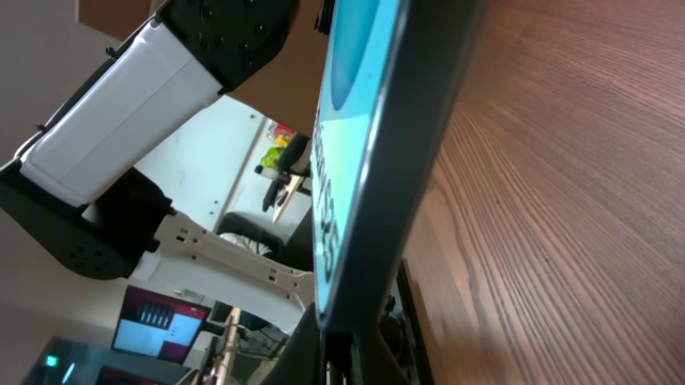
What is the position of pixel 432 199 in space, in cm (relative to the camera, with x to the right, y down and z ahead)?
(15.4, 1.3, 57.1)

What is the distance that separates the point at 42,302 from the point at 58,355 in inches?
20.44

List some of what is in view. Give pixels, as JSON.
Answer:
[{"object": "phone", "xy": [368, 127]}]

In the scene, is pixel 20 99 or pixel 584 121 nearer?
pixel 584 121

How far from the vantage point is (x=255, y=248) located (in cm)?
289.5

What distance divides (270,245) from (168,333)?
119.4cm

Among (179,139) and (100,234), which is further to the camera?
(179,139)

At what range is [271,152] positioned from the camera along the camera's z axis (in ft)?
8.20

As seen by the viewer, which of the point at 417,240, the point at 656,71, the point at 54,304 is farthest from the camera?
the point at 54,304

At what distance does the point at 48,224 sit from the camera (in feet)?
0.90

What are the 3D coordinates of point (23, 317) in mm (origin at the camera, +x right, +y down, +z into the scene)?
(-2883, 1146, 3138)

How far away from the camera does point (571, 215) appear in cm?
33.9

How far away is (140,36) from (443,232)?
43.7cm

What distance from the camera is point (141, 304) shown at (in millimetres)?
1676

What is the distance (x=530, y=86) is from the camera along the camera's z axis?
0.46 metres

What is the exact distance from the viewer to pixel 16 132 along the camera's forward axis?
253.2 centimetres

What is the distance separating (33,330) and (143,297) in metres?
2.57

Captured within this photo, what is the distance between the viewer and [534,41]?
0.49m
